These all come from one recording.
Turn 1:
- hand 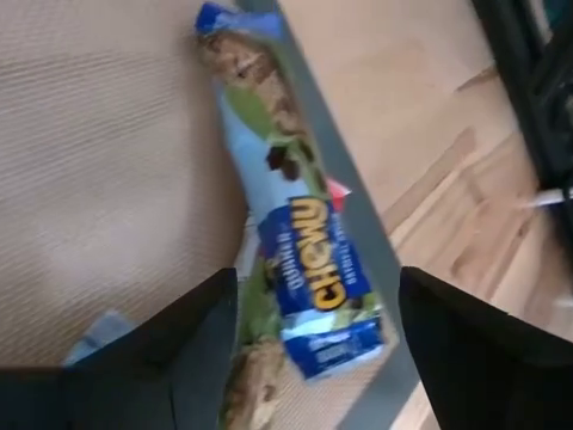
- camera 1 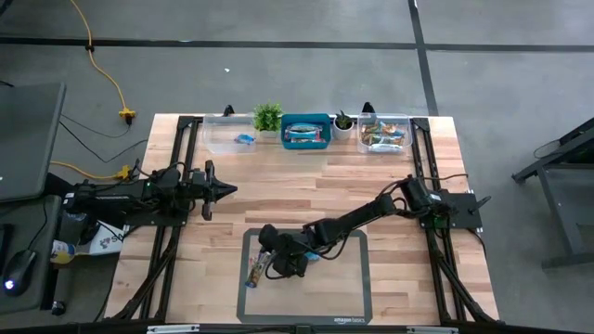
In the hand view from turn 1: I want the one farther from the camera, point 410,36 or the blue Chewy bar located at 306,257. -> point 410,36
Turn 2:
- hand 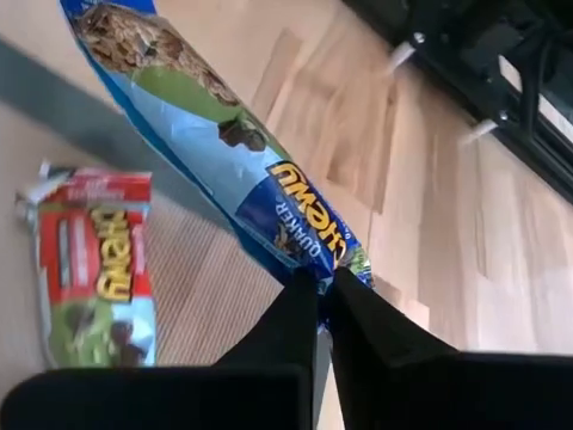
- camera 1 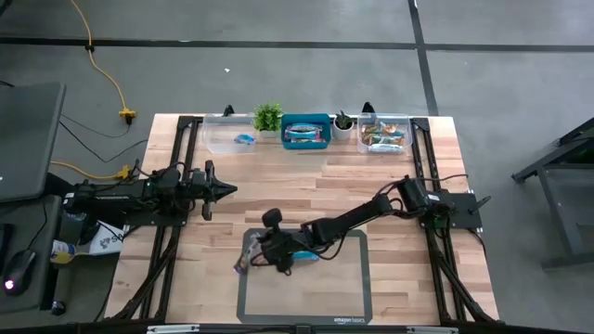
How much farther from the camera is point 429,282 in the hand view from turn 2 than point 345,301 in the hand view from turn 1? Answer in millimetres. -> 124
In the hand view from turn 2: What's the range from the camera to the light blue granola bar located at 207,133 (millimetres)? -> 103
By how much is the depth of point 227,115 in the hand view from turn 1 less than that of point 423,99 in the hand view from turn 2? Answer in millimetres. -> 197
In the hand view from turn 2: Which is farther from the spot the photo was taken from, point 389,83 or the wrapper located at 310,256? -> point 389,83
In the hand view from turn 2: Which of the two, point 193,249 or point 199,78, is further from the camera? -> point 193,249
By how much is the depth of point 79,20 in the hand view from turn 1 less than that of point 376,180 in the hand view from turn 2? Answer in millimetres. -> 128
